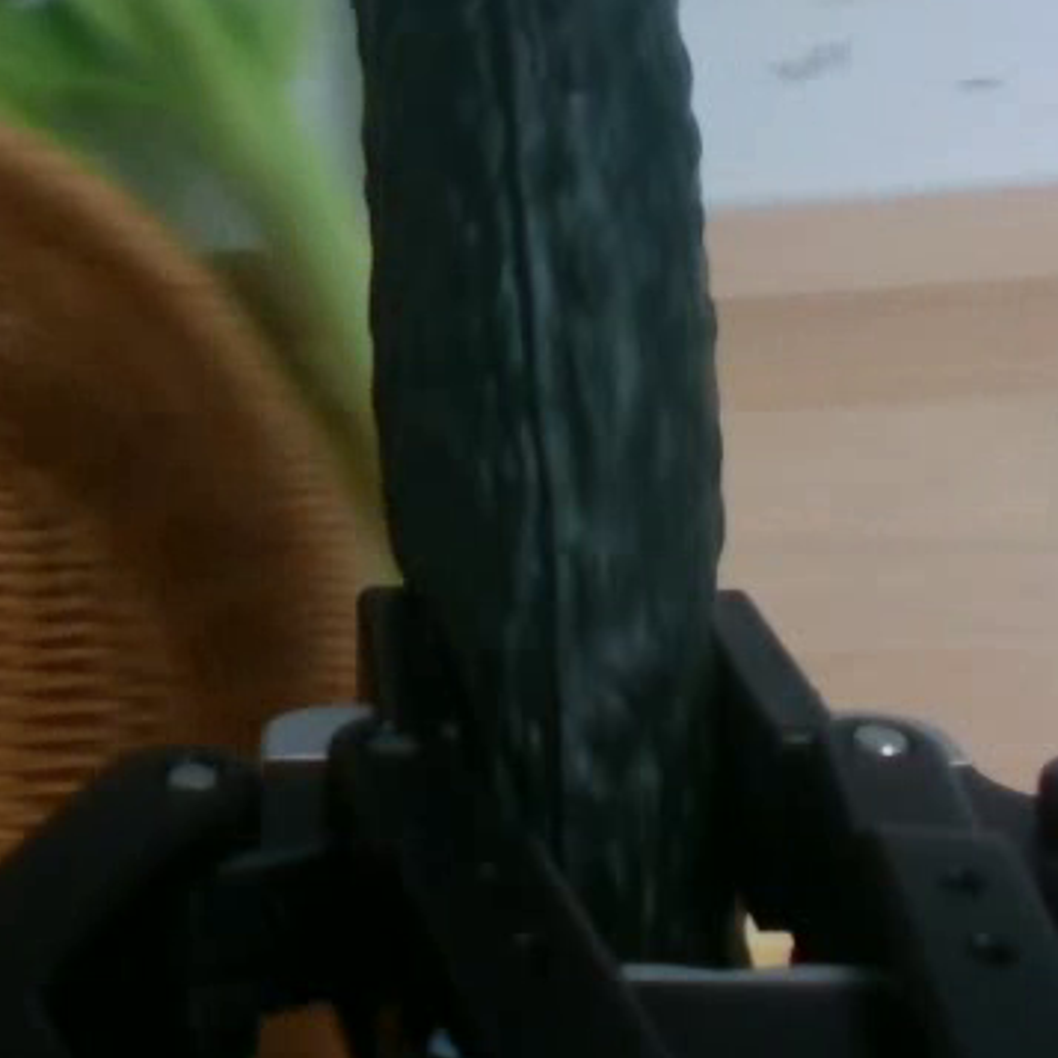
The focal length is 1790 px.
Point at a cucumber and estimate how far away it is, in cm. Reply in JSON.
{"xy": [534, 149], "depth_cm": 14.8}
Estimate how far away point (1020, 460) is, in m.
0.332
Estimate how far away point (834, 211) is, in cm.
35.6
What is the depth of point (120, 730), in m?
0.348
